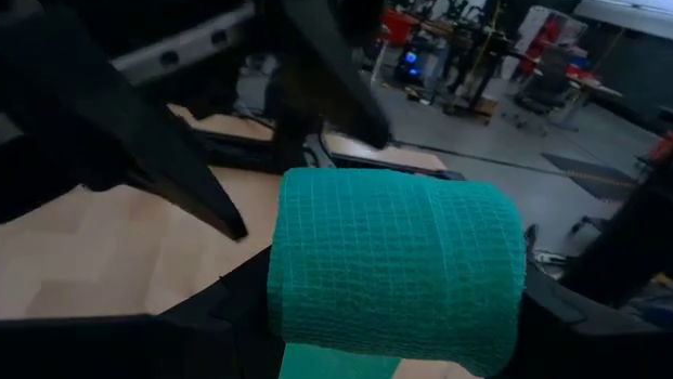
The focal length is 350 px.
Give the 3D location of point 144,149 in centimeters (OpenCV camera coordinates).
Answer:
(-5.2, -1.1, 9.4)

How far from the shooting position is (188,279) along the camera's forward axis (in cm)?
35.9

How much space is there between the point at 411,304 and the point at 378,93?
4.402 m

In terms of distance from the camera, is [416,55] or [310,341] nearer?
[310,341]

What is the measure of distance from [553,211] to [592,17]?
3.626 meters

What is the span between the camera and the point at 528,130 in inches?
196.04

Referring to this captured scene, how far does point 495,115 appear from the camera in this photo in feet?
16.648

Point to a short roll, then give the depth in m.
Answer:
(396, 277), 0.069 m

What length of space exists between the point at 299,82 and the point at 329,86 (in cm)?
2.6

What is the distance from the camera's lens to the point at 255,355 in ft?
0.225

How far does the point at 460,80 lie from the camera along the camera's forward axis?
4.550m

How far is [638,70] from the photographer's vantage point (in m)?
4.613

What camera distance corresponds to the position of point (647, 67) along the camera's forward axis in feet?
14.912

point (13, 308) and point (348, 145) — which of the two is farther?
point (348, 145)

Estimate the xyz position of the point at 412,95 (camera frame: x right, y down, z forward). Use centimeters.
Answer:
(99.1, -122.4, 459.3)

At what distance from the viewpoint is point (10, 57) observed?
89mm

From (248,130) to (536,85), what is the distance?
5.504 m

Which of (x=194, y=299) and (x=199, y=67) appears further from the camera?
(x=199, y=67)
